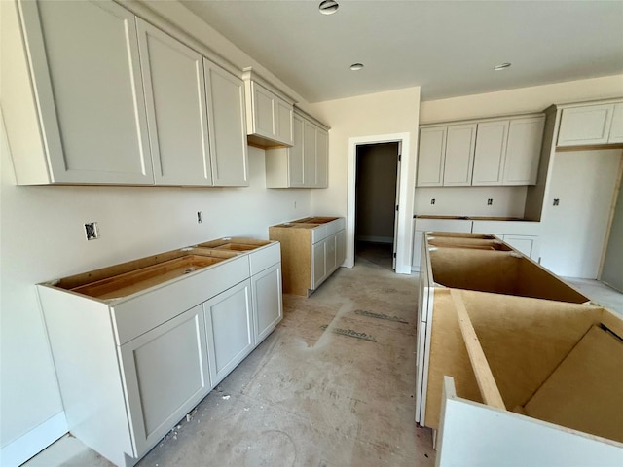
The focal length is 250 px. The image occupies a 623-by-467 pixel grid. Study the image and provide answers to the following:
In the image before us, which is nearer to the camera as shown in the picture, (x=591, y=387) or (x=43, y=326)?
(x=591, y=387)

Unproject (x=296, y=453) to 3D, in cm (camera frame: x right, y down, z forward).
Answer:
(-8, 118, 136)

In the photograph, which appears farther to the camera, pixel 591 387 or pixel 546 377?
pixel 546 377

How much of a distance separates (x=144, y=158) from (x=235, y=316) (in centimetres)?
120

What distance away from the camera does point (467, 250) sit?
2.02 meters

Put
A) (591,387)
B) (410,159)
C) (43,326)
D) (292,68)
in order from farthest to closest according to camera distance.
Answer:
(410,159)
(292,68)
(43,326)
(591,387)

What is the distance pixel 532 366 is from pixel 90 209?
8.14 feet

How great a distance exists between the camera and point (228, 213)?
2.60 m

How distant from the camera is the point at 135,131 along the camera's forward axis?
143cm

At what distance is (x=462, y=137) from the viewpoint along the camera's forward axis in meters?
3.87

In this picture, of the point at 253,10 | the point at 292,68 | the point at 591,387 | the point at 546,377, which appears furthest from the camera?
the point at 292,68

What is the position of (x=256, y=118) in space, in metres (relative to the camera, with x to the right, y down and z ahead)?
(-0.50, -1.05, 2.30)

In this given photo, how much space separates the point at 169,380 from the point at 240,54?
298 centimetres

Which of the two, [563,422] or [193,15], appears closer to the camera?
[563,422]

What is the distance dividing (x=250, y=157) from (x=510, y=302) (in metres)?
2.59

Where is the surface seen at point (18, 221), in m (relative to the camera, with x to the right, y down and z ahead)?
(-1.45, -0.06, 1.25)

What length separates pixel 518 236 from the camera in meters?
3.58

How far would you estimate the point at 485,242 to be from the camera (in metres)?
2.32

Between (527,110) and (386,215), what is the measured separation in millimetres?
3302

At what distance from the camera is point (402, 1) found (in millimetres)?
1979

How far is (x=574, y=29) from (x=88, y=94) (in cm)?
390

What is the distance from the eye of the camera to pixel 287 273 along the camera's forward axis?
3.33 metres

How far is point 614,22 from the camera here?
2232 mm
